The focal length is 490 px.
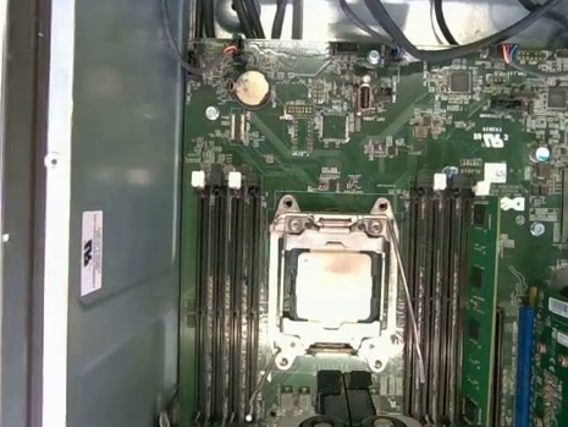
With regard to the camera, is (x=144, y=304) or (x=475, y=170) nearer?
(x=144, y=304)

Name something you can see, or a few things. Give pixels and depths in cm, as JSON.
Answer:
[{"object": "cpu cover", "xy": [335, 228], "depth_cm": 28.0}]

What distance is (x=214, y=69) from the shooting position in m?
0.29

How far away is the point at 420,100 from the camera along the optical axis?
0.28 metres

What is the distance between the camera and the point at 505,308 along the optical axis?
0.28m

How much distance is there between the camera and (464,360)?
0.902 ft

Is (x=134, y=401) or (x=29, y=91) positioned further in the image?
(x=134, y=401)

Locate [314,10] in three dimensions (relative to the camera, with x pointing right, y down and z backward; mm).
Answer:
(19, -126, -297)

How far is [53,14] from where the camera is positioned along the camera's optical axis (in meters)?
0.14

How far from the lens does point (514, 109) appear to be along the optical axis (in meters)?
0.28

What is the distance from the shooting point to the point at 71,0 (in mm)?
141

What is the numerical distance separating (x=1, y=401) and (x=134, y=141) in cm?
11.7

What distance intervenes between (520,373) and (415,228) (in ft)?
0.35

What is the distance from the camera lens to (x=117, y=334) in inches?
8.28

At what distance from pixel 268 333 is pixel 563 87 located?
0.23 metres

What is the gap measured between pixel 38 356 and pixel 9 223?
0.129 ft

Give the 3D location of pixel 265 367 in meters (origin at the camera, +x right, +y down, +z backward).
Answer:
(-0.011, 0.091, -0.291)
